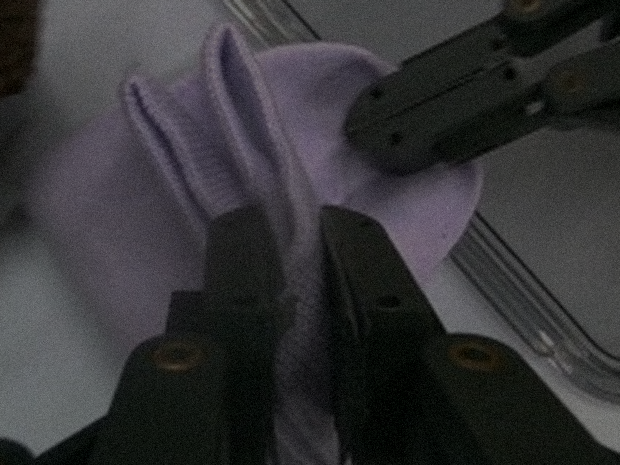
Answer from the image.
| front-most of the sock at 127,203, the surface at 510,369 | The surface at 510,369. |
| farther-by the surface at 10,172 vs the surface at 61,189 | 21 mm. |
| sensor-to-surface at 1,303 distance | 130 mm. |
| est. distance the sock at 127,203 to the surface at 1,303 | 46 mm. |
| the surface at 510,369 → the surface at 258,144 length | 53 mm. |
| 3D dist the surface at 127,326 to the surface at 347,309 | 60 mm. |
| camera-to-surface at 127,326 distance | 124 mm. |
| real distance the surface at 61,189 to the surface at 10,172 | 31 mm. |
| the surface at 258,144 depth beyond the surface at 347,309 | 21 mm. |
